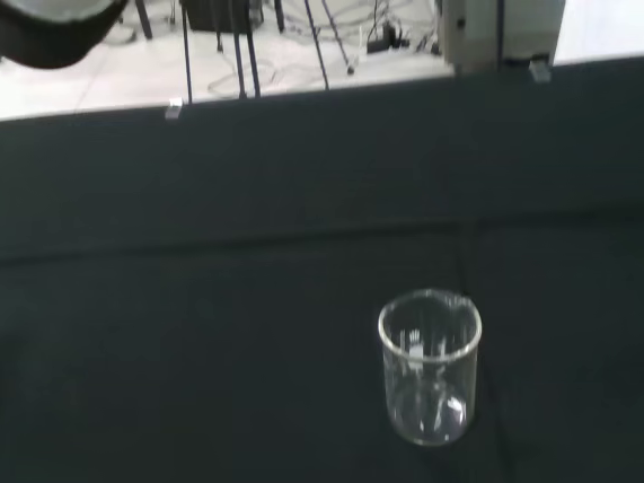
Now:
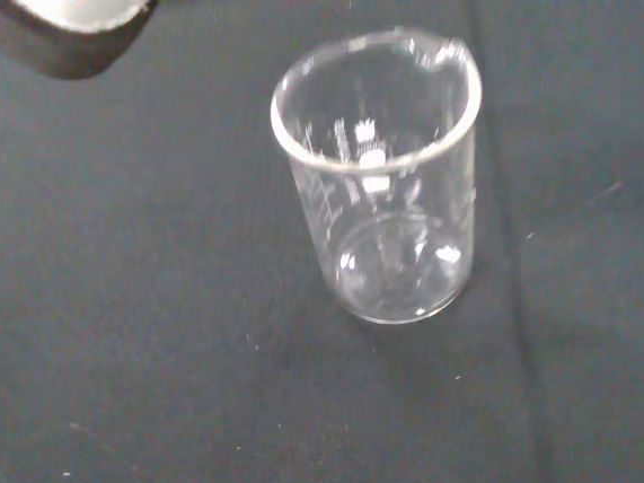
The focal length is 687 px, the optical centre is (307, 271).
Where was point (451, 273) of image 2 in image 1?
[462, 419]
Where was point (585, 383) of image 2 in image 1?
[535, 479]
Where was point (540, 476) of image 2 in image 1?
out of view
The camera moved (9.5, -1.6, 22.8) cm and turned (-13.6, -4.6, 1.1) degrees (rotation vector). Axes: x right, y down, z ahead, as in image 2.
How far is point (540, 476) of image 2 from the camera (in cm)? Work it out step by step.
Match in image 1: out of view, so can't triangulate
Depth by eye ≈ 23.7 cm
